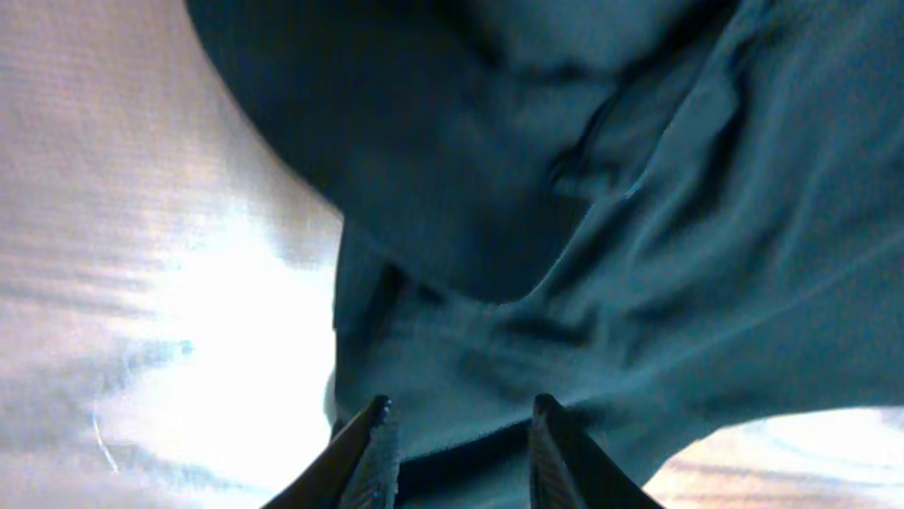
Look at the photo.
**Is the black garment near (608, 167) beyond where the jaws end up after a 20cm advance along their pointing direction?**
No

**How should the TCP move vertically in its camera image, up or down, to point straight at the black garment?**
Up

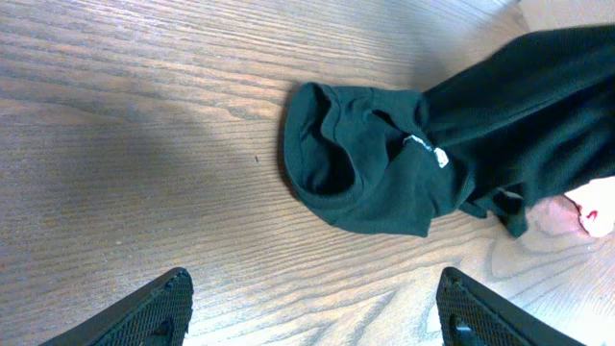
**Is the black garment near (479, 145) beyond where the jaws end up after a 50cm advance along their pointing direction?**
No

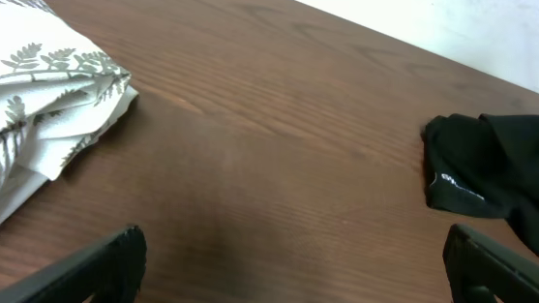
**Is the black garment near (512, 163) beyond where the jaws end up after a 51cm advance along their pointing direction?**
No

